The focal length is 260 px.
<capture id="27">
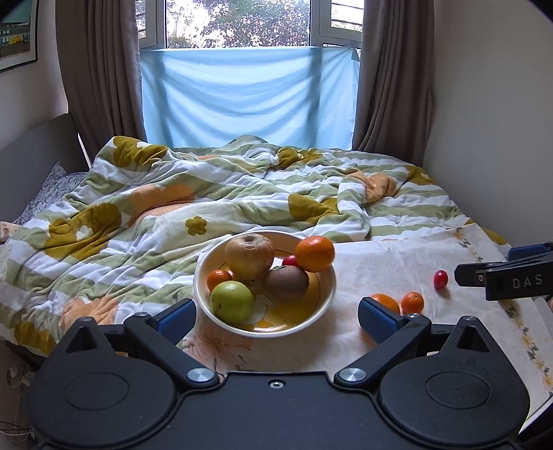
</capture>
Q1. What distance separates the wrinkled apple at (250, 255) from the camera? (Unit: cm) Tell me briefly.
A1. The wrinkled apple at (250, 255) sits 33.9 cm from the camera.

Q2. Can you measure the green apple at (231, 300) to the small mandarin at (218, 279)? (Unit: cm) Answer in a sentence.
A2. The segment joining the green apple at (231, 300) and the small mandarin at (218, 279) has a length of 5.0 cm.

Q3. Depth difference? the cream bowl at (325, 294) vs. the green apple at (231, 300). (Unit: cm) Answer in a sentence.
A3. From the viewpoint, the cream bowl at (325, 294) is farther than the green apple at (231, 300) by approximately 4.6 cm.

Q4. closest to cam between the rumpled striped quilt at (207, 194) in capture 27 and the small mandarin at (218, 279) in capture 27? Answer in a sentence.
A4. The nearer to the camera, of the rumpled striped quilt at (207, 194) in capture 27 and the small mandarin at (218, 279) in capture 27, is the small mandarin.

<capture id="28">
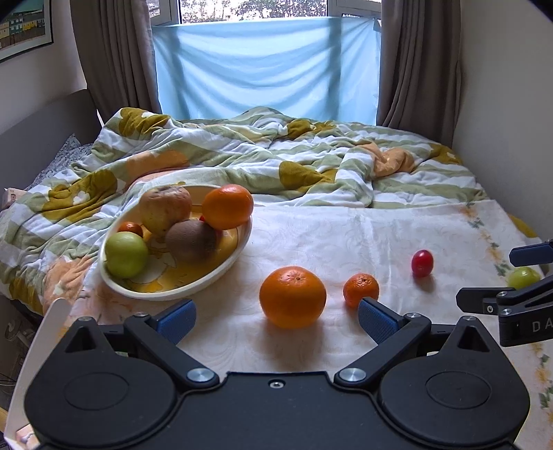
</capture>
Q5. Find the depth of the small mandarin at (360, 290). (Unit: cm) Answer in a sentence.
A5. The camera is separated from the small mandarin at (360, 290) by 22.6 cm.

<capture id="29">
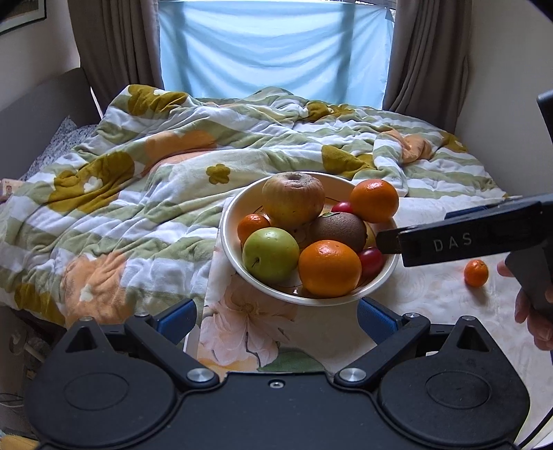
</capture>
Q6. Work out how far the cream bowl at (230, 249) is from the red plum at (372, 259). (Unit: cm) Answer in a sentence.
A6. In the real scene, the cream bowl at (230, 249) and the red plum at (372, 259) are separated by 13.9 cm, point to point.

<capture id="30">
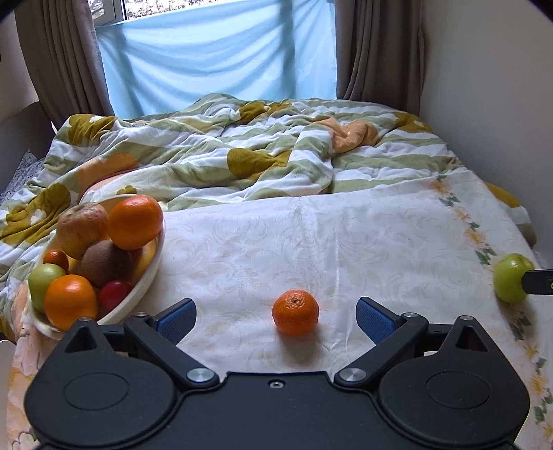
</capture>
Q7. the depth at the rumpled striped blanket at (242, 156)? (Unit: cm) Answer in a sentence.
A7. Relative to the camera, the rumpled striped blanket at (242, 156) sits at a depth of 64.1 cm.

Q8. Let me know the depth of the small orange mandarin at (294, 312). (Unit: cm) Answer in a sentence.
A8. The distance from the camera to the small orange mandarin at (294, 312) comes out to 18.0 cm.

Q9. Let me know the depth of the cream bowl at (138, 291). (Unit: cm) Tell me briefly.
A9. The cream bowl at (138, 291) sits 19.1 cm from the camera.

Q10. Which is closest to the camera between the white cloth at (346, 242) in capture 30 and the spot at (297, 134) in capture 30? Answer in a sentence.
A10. Of the spot at (297, 134) in capture 30 and the white cloth at (346, 242) in capture 30, the one nearer the lens is the white cloth at (346, 242) in capture 30.

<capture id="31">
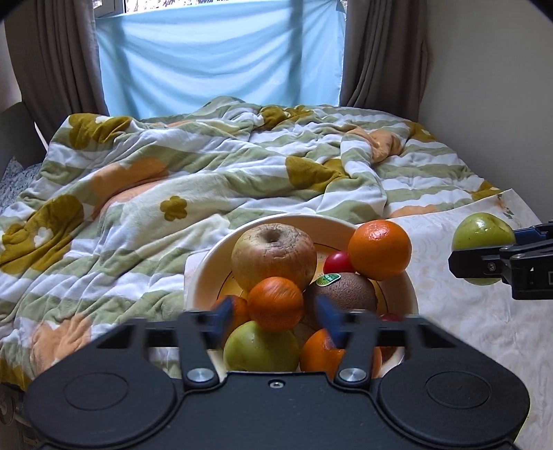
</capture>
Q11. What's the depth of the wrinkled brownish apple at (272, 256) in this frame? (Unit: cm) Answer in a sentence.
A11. The wrinkled brownish apple at (272, 256) lies at roughly 18.9 cm from the camera.

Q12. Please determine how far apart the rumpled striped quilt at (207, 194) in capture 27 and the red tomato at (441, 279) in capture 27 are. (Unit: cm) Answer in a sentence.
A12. Going straight from the rumpled striped quilt at (207, 194) in capture 27 to the red tomato at (441, 279) in capture 27 covers 77.5 cm.

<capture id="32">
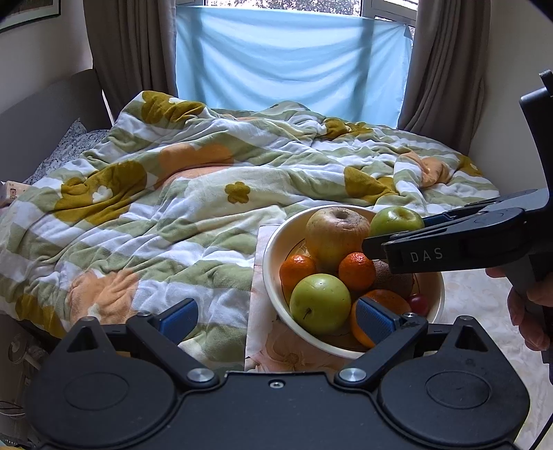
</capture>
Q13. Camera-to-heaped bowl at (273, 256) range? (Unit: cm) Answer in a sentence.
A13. In this image, the depth of the heaped bowl at (273, 256) is roughly 26.1 cm.

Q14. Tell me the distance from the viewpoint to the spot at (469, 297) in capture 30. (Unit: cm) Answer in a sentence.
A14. Relative to the camera, the spot at (469, 297) in capture 30 sits at a depth of 19.5 cm.

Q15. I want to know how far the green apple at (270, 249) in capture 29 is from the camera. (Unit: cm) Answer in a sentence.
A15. Seen from the camera, the green apple at (270, 249) in capture 29 lies at a depth of 22.6 cm.

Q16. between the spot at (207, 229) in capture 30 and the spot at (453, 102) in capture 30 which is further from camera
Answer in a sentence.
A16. Depth comparison of the spot at (207, 229) in capture 30 and the spot at (453, 102) in capture 30: the farther is the spot at (453, 102) in capture 30.

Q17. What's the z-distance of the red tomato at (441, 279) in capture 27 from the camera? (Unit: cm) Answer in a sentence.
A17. The camera depth at the red tomato at (441, 279) in capture 27 is 36.1 cm.

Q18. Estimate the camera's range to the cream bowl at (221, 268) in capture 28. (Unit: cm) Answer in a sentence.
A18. From the lens, the cream bowl at (221, 268) in capture 28 is about 23.8 cm away.

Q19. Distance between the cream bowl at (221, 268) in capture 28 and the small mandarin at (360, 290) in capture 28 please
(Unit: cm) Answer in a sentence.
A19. The Euclidean distance from the cream bowl at (221, 268) in capture 28 to the small mandarin at (360, 290) in capture 28 measures 13.1 cm.

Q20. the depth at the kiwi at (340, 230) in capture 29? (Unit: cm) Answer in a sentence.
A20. Looking through the camera, the kiwi at (340, 230) in capture 29 is about 25.4 cm away.

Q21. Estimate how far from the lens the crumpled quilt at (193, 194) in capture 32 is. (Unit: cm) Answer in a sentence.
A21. The image puts the crumpled quilt at (193, 194) in capture 32 at a depth of 61.6 cm.

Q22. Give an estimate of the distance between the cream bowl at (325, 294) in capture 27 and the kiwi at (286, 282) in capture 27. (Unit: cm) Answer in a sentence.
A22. The distance separating the cream bowl at (325, 294) in capture 27 and the kiwi at (286, 282) in capture 27 is roughly 5.8 cm.

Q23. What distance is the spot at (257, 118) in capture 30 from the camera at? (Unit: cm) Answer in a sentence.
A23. From where the picture was taken, the spot at (257, 118) in capture 30 is about 92.2 cm away.

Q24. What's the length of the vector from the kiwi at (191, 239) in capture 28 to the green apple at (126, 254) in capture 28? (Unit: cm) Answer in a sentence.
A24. The distance from the kiwi at (191, 239) in capture 28 to the green apple at (126, 254) in capture 28 is 7.5 cm.

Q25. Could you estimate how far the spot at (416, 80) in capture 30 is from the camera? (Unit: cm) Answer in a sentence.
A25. The distance from the camera to the spot at (416, 80) in capture 30 is 96.1 cm.

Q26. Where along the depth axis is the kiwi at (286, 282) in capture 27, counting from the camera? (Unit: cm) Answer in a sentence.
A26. The distance between the lens and the kiwi at (286, 282) in capture 27 is 33.0 cm.

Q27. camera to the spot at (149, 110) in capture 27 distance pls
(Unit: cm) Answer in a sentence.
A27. The spot at (149, 110) in capture 27 is at a depth of 125.5 cm.

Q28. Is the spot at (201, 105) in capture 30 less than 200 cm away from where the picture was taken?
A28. Yep.

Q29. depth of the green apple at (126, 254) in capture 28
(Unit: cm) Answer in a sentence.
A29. The depth of the green apple at (126, 254) in capture 28 is 24.2 cm.

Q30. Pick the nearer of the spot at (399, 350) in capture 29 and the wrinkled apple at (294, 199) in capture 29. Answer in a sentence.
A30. Between the spot at (399, 350) in capture 29 and the wrinkled apple at (294, 199) in capture 29, the one more in the foreground is the spot at (399, 350) in capture 29.

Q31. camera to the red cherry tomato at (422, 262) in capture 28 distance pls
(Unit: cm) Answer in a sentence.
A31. In camera coordinates, the red cherry tomato at (422, 262) in capture 28 has a depth of 25.1 cm.

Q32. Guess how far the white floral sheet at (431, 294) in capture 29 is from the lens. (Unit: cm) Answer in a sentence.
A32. Seen from the camera, the white floral sheet at (431, 294) in capture 29 lies at a depth of 24.9 cm.

